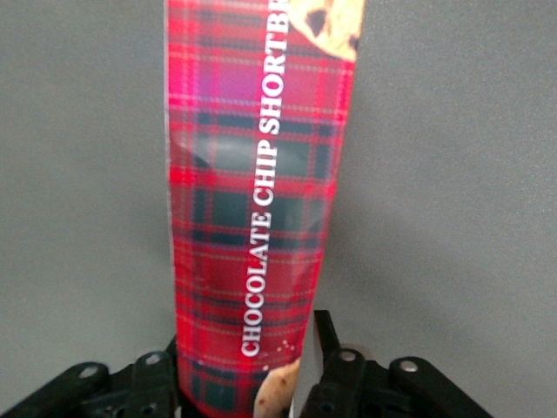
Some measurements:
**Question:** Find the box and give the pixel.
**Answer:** (x=257, y=219)

